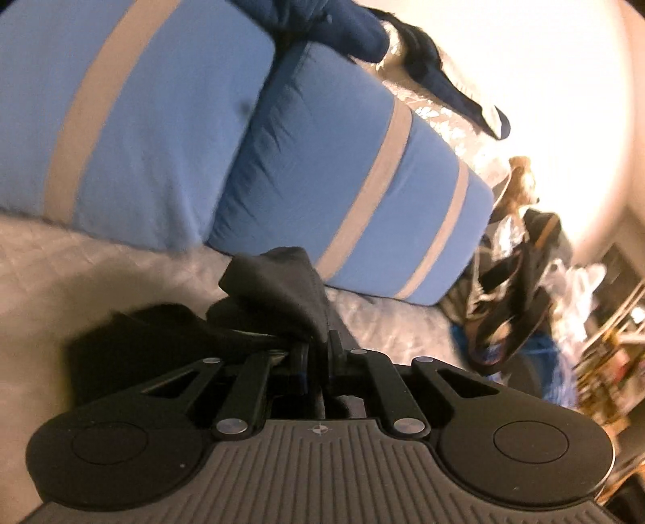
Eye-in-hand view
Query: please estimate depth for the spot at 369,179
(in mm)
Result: 418 millimetres
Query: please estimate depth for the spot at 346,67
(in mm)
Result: 338 millimetres
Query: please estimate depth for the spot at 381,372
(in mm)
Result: 85 millimetres
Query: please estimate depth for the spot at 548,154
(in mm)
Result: 951 millimetres
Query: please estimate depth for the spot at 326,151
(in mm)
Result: 372 millimetres
